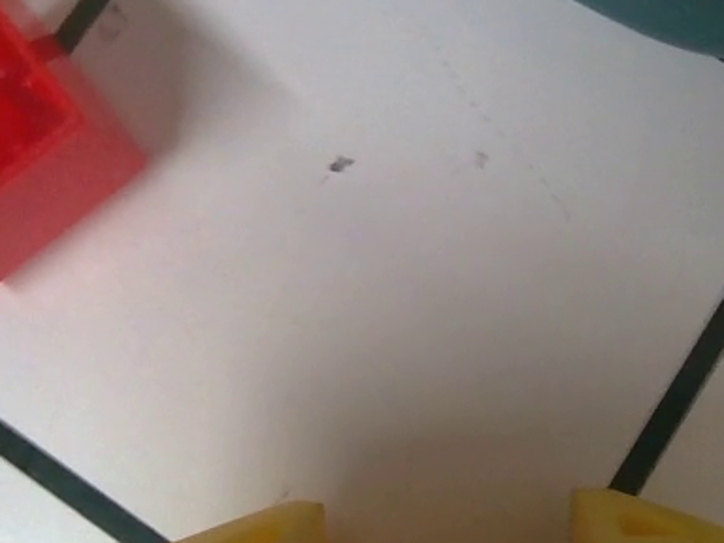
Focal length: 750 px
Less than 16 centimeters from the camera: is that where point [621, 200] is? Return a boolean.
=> True
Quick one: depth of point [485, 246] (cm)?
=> I'd estimate 10.0 centimeters.
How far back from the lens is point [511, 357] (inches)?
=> About 3.9 inches from the camera.
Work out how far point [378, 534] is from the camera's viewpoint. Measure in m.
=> Roughly 0.098 meters.
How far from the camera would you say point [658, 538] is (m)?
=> Estimated at 0.074 meters.
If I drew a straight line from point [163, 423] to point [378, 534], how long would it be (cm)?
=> Close to 3.2 centimeters.
